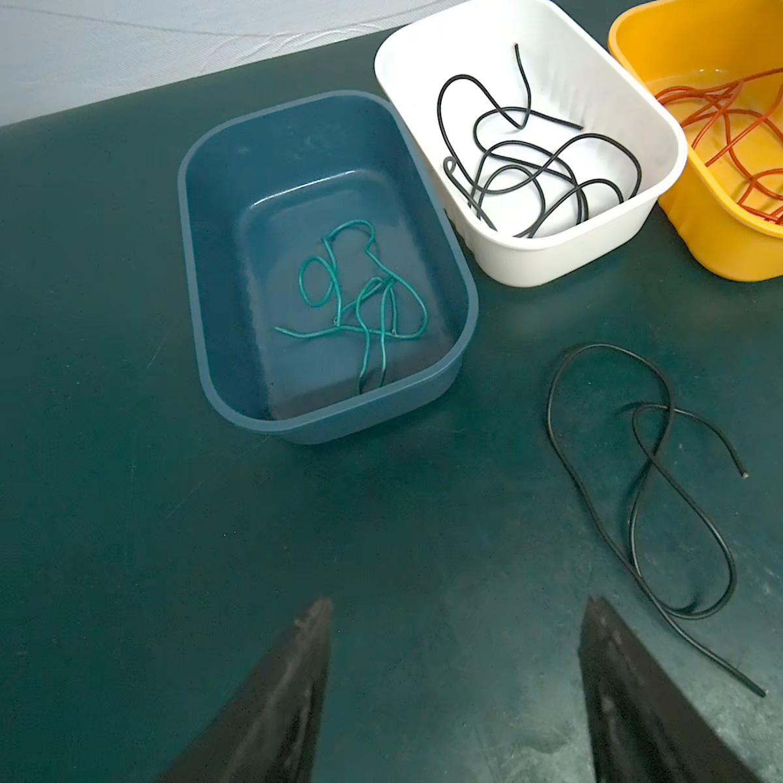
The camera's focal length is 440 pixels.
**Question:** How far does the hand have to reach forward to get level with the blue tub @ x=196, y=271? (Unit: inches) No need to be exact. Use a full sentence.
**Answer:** Along the gripper's pointing direction, the blue tub @ x=196, y=271 lies ahead of the fingertips by 8 in.

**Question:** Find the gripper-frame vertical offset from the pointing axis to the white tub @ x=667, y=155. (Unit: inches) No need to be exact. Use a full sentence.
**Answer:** The up/down move of the end effector in its own frame that lines it up with the white tub @ x=667, y=155 is 3 in up.

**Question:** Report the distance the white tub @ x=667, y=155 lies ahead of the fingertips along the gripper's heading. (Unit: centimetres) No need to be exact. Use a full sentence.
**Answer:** Ignoring sideways offset, the white tub @ x=667, y=155 is ahead of the fingertips along the gripper's pointing direction by 27 cm.

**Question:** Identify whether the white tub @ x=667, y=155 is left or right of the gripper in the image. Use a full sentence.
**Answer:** The white tub @ x=667, y=155 lies to the gripper's right.

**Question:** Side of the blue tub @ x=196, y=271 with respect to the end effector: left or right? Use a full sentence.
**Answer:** In this image, the blue tub @ x=196, y=271 sits on the gripper's left.

